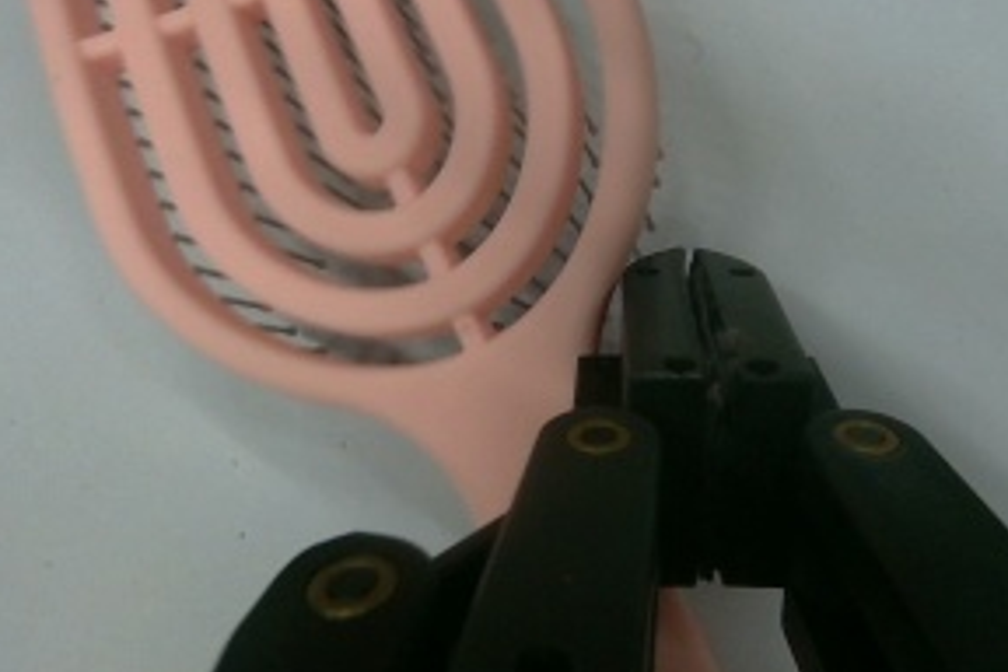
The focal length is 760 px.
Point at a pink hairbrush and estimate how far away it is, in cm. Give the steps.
Position in the image: (358, 40)
Edges: (85, 189), (649, 189)
Apparent span = 649 - 85 = 564 px
Actual span ≈ 6.5 cm
Depth = focal length · actual span / apparent span = 760 · 6.5 / 564 = 8.8 cm
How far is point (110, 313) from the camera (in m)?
0.12
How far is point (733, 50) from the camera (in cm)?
13.8
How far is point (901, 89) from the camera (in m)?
0.14
